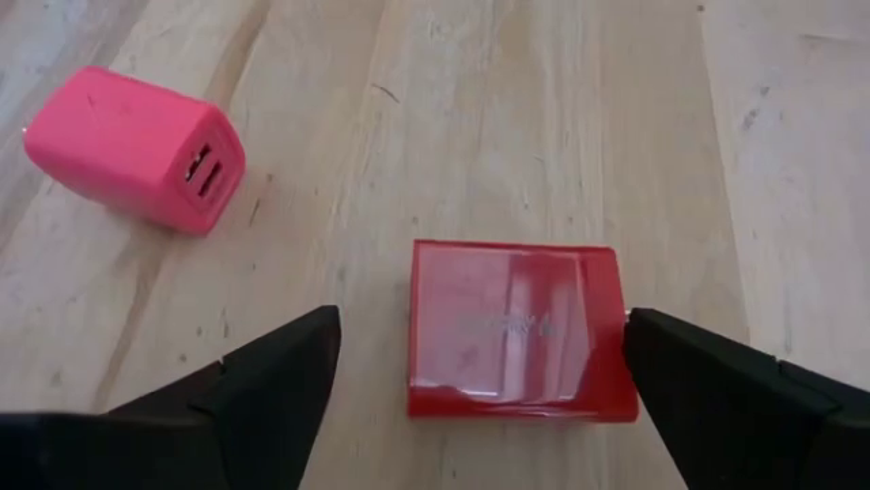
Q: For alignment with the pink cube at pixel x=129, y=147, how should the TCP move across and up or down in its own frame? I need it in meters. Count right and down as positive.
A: -0.088, -0.041
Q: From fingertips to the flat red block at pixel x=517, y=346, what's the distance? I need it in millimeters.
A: 11
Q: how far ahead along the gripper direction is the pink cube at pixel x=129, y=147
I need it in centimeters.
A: 1.6
